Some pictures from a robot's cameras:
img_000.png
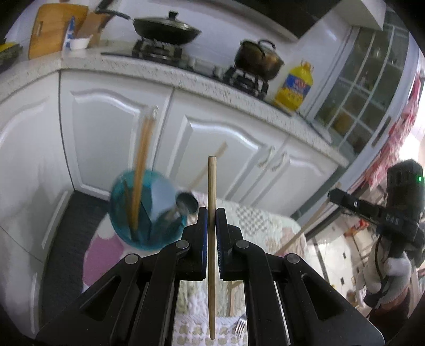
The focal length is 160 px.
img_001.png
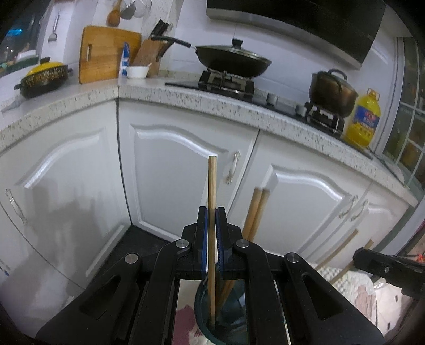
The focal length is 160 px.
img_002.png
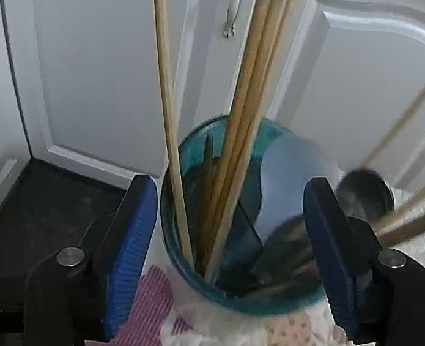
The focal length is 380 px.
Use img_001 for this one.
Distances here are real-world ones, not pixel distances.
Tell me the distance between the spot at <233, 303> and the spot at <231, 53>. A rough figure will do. Somewhere around 65 centimeters.
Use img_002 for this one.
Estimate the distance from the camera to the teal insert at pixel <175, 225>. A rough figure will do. The teal insert at pixel <175, 225> sits about 21 centimeters away.
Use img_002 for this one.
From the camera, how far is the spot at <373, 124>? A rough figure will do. Estimated at 60 centimeters.
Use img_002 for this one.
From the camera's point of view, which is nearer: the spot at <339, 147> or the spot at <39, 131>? Looks like the spot at <339, 147>.
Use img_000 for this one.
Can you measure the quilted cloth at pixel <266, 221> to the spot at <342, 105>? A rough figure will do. Close to 96 centimeters.
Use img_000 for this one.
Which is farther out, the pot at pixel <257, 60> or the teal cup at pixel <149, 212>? That's the pot.
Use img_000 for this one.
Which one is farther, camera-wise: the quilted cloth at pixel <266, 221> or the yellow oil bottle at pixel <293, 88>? The yellow oil bottle is more distant.
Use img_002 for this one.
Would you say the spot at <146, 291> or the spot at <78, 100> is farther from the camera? Farther: the spot at <78, 100>
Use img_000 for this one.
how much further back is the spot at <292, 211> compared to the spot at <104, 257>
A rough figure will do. Looks like 72 centimeters.
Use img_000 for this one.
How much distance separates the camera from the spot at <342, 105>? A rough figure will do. It's 74 centimeters away.
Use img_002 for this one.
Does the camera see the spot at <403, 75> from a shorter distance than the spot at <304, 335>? no
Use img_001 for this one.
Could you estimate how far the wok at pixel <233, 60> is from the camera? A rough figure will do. Maybe 47 centimeters.
